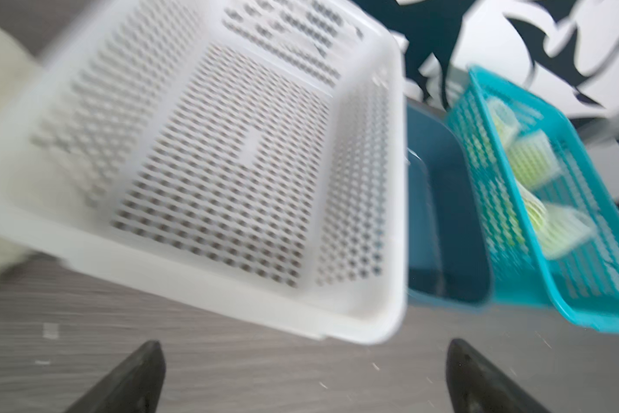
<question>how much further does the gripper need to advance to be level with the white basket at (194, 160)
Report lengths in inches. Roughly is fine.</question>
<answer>9 in along the approach axis.</answer>
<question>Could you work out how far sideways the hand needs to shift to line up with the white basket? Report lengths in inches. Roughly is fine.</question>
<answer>4 in left, more or less.</answer>
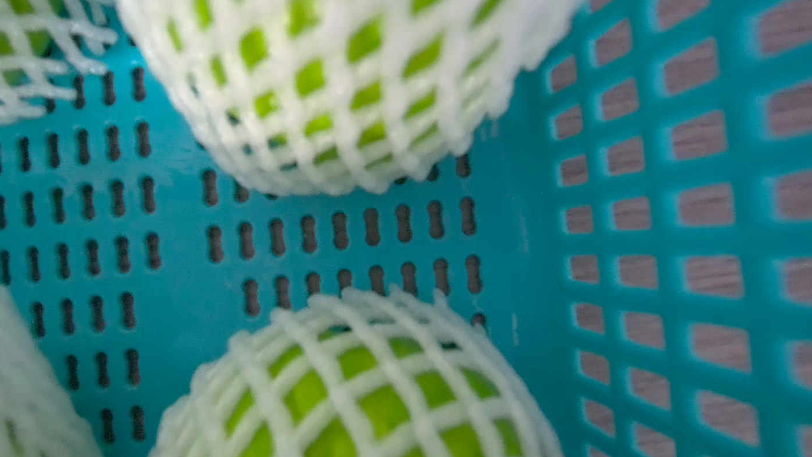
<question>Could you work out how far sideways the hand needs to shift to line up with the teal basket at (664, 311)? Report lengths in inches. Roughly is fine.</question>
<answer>2 in right, more or less.</answer>
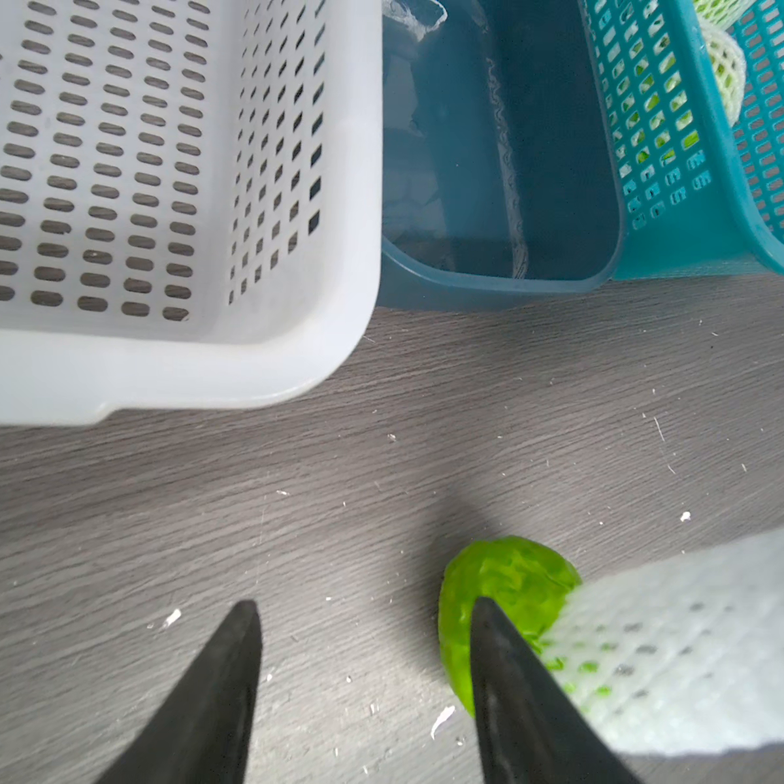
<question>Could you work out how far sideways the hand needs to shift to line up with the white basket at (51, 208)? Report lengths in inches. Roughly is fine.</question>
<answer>5 in left, more or less.</answer>
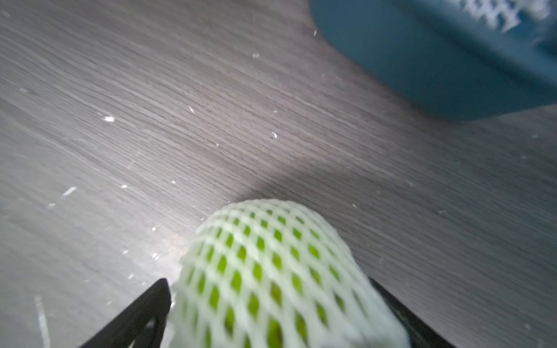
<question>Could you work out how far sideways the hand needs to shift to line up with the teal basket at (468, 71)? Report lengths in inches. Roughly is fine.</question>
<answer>3 in right, more or less.</answer>
